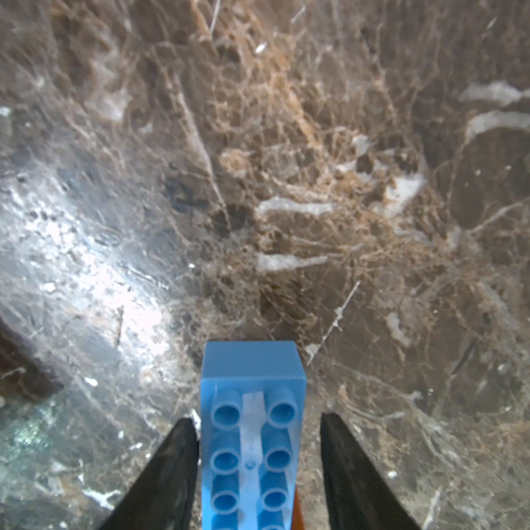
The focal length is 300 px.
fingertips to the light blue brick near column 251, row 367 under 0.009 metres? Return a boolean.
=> False
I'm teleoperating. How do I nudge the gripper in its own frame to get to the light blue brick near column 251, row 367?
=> Left by 0.003 metres, up by 0.021 metres, forward by 0.006 metres
